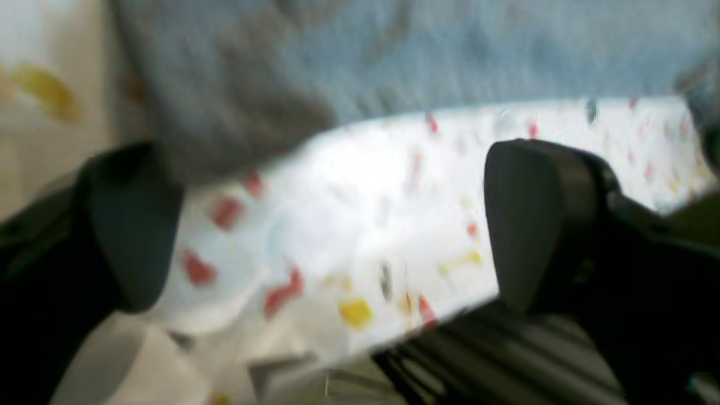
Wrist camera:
* **true distance point (314, 9) to point (134, 17):** 0.05 metres
* **point (95, 7) z distance from camera:** 0.10 metres
* **line length point (170, 308) to point (415, 328):** 0.10 metres
* **larger camera distance point (694, 188) or point (170, 308):** Point (694, 188)
* **point (361, 270) camera depth:** 0.16 metres
* **point (314, 9) distance from lens:** 0.13 metres
* **greater camera distance (point (134, 17), point (415, 328)):** Point (415, 328)
